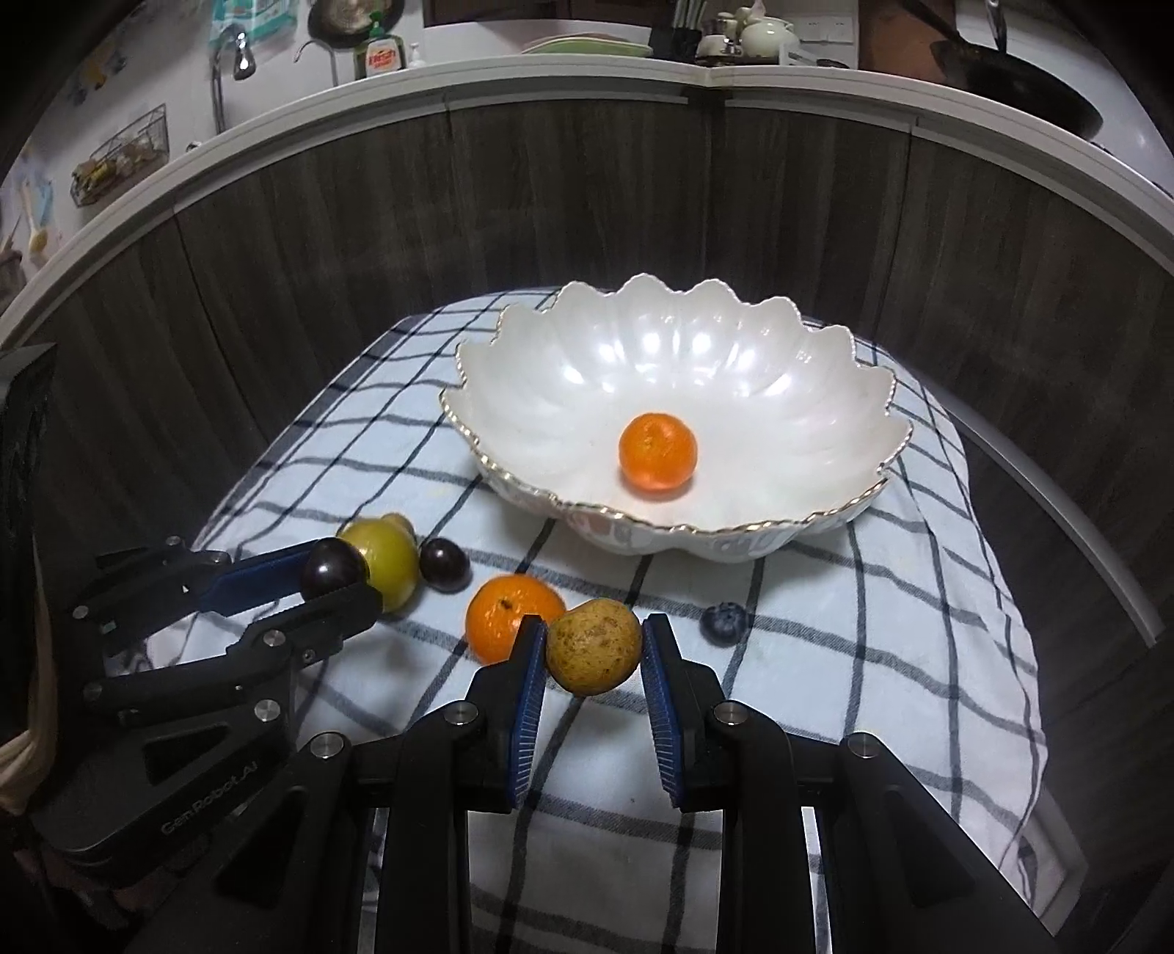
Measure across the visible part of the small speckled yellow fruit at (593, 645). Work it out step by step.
True size ≈ 2.3 cm
Edges: (573, 609), (616, 686)
Apparent size = √((616 − 573)² + (686 − 609)²) = 88 px
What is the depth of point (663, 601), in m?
0.220
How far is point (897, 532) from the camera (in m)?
0.233
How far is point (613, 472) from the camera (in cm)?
27.7
